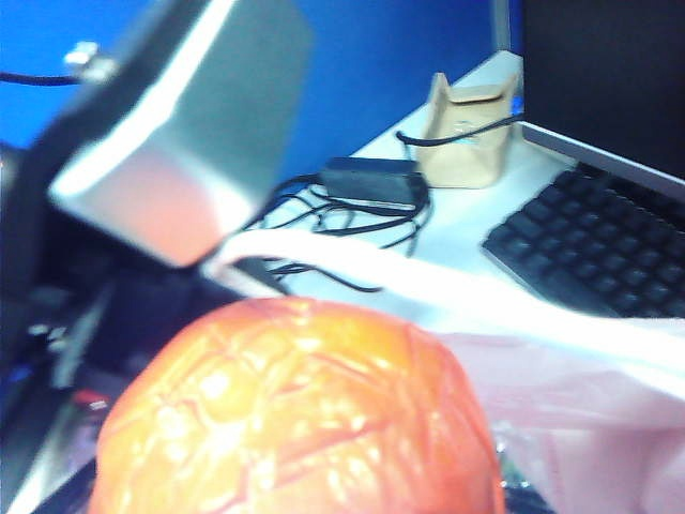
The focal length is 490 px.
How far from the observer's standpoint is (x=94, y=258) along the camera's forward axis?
134 mm

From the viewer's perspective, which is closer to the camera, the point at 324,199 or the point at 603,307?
the point at 603,307

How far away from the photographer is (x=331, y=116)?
0.58m

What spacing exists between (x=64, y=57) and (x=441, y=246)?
0.37m

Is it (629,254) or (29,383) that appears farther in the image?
(629,254)

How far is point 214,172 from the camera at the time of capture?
0.07 metres

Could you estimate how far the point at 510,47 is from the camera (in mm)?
644

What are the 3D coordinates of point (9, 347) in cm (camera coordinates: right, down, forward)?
(-8.3, 2.2, 11.9)

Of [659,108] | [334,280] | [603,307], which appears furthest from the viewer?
[334,280]

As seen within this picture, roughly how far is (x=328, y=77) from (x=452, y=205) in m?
0.20

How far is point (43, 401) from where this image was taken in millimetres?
122

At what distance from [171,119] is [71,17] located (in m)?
0.40

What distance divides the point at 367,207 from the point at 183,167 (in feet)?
1.59

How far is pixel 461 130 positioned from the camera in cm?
56.7

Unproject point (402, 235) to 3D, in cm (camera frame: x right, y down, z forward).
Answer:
(5.8, -2.2, 52.0)

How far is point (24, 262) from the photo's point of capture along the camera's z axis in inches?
4.62

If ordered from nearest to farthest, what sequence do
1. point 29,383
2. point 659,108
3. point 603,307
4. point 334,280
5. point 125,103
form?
point 125,103
point 29,383
point 659,108
point 603,307
point 334,280

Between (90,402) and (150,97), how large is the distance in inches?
3.51

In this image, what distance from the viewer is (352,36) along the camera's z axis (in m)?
0.53

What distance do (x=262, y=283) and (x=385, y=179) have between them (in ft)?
1.22

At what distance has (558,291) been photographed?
0.40 m

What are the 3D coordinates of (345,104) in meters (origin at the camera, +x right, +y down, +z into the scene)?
(-0.004, -0.180, 0.580)

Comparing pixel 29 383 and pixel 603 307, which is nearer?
pixel 29 383
